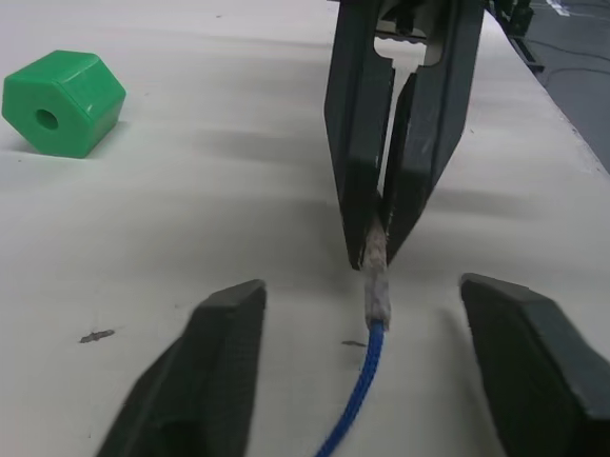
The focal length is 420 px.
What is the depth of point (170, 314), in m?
0.105
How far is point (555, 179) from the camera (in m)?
0.164
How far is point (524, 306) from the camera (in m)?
0.072
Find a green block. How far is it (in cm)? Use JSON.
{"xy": [63, 102], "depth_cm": 13.9}
